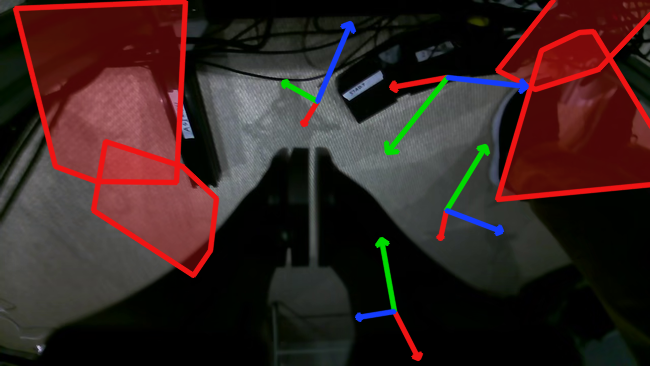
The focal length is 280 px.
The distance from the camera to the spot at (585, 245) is 44.5cm.
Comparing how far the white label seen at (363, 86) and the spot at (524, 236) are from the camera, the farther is the spot at (524, 236).
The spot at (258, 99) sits 58.0cm from the camera.
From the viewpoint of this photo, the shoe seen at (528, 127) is 58.2cm away.
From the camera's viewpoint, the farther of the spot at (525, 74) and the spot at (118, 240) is the spot at (118, 240).
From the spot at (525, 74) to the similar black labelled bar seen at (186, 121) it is 67.6cm.
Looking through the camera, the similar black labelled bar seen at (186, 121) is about 53.3cm away.
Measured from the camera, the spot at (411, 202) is 78.5cm away.
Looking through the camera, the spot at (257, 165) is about 67.6cm away.
